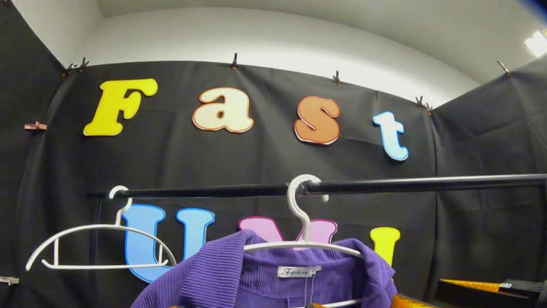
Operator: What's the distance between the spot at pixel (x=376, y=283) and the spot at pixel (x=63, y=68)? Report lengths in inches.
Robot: ~63.2 in
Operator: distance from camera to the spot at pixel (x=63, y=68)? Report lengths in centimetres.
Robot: It's 88.9 cm away.
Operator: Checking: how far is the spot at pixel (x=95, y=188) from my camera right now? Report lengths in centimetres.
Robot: About 74.0 cm from the camera.
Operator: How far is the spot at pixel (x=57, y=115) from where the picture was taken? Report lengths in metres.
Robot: Somewhere near 0.822 m.
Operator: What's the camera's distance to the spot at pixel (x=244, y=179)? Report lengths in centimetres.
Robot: 84.2 cm, roughly.
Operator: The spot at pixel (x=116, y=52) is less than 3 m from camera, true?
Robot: Yes
